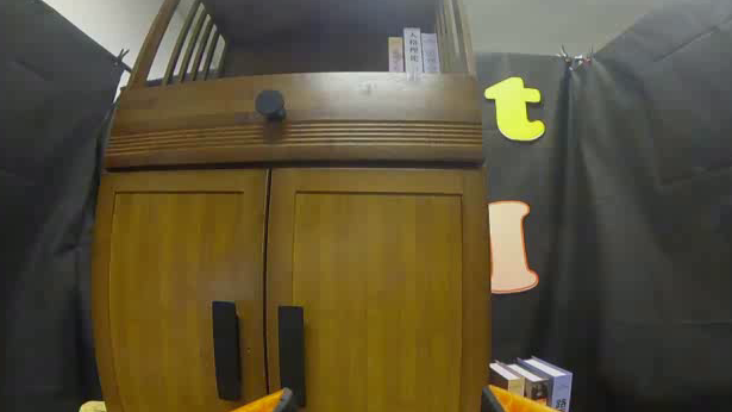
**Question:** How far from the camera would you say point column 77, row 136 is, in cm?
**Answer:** Approx. 109.1 cm.

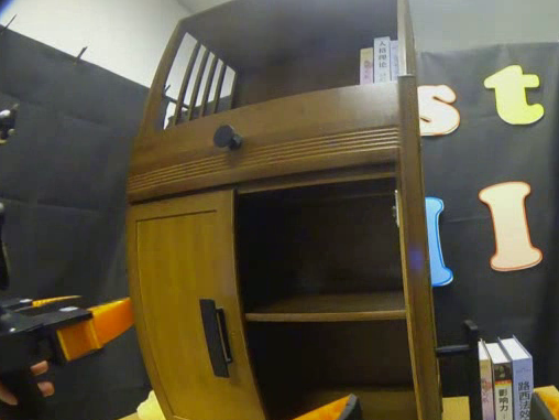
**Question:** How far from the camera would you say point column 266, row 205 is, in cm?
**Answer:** Approx. 73.2 cm.

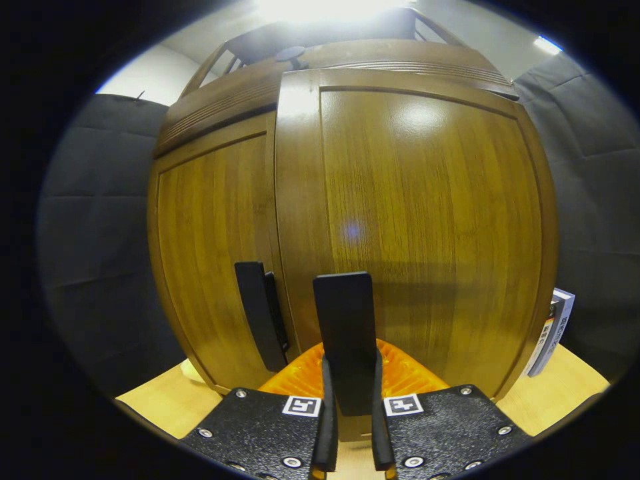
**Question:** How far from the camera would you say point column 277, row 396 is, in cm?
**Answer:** Approx. 6.5 cm.

